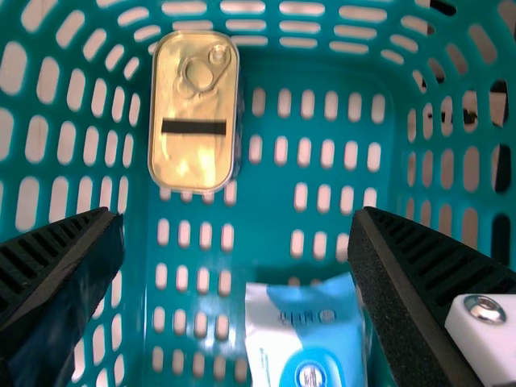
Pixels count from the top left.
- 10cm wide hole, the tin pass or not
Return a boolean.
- True
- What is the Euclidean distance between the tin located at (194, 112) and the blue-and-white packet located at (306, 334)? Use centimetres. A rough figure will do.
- 16cm.
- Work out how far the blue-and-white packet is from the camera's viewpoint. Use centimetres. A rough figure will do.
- 21cm.
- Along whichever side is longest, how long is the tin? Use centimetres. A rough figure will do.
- 10cm.
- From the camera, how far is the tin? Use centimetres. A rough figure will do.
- 20cm.
